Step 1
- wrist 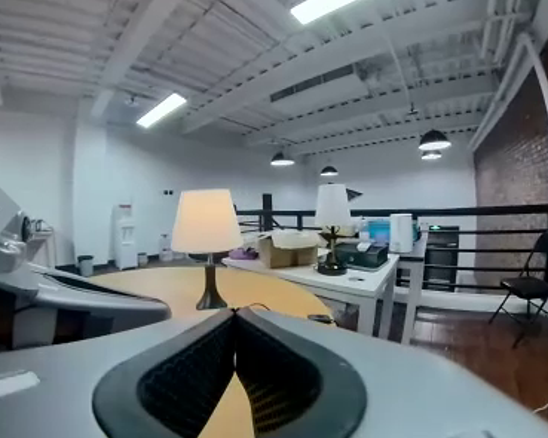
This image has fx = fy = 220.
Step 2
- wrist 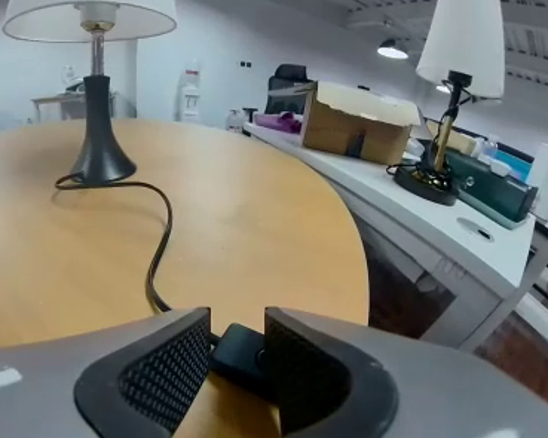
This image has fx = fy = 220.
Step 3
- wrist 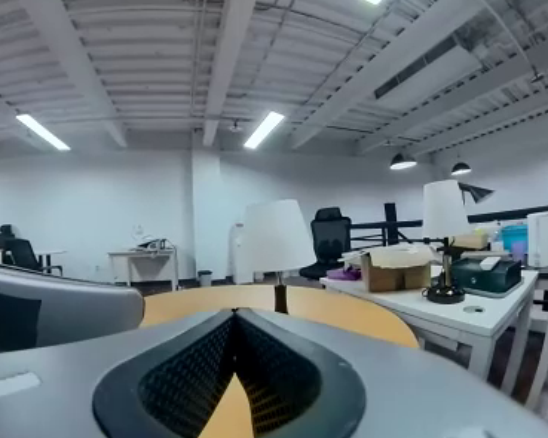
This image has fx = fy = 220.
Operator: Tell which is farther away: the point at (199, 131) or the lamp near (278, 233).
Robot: point at (199, 131)
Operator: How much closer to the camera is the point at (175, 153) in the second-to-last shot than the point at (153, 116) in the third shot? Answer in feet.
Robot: 9.1
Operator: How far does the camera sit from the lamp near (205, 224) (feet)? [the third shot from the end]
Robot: 1.8
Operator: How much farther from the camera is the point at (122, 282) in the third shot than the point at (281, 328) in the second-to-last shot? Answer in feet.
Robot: 10.7
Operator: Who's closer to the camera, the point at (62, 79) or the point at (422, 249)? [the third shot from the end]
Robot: point at (422, 249)
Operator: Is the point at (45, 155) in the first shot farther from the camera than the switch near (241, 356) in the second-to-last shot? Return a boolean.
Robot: true
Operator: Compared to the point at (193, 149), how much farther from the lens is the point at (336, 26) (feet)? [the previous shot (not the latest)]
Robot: 10.5
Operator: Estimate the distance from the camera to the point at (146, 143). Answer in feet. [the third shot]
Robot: 12.1
